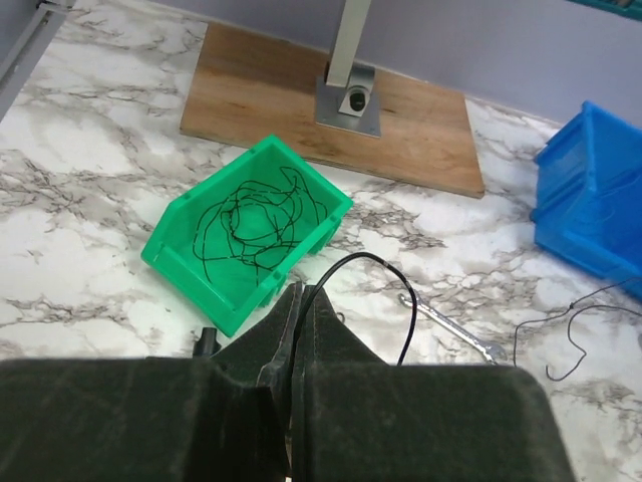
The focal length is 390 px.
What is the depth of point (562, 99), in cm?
73.4
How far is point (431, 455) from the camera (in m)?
0.03
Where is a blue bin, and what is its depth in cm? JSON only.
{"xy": [607, 236], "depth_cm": 62.6}
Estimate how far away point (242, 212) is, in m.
0.46
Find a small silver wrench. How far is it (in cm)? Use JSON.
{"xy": [492, 350], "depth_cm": 47.2}
